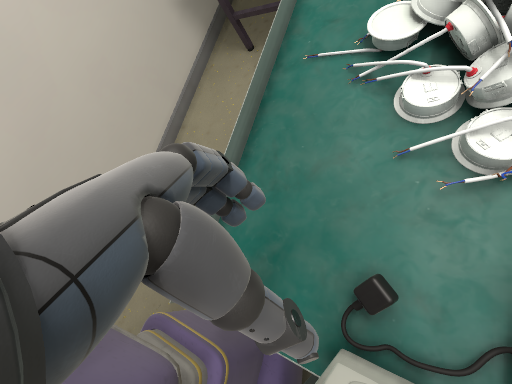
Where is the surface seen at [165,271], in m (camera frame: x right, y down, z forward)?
(-0.025, 0.022, 0.068)

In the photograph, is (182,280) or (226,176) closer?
(182,280)

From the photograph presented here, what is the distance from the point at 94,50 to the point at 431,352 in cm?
171.5

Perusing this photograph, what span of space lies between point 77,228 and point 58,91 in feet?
5.08

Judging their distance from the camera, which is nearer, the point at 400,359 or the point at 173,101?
the point at 400,359

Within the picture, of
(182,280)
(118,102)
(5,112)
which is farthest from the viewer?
(118,102)

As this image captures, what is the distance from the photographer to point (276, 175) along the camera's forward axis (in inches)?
17.99

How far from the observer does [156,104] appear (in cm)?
164.7

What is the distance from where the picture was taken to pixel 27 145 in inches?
44.89

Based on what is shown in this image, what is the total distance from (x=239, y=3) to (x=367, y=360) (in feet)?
7.92

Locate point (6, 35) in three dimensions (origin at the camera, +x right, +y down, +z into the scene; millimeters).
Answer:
(-1023, -641, 1024)

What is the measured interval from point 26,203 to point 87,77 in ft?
2.26

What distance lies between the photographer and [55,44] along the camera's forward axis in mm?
1160

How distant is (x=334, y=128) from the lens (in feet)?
1.43

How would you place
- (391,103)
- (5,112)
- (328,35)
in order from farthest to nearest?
(5,112), (328,35), (391,103)

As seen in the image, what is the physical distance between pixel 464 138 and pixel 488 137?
0.074ft

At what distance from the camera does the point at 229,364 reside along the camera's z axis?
27.69 inches

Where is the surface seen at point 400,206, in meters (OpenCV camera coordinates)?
(0.203, 0.020, 0.350)

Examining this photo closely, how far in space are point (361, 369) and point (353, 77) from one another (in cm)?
44.2

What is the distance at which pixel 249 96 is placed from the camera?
0.49 metres

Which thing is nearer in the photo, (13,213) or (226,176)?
(226,176)

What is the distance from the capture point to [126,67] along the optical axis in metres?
1.45

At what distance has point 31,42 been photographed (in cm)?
109.0
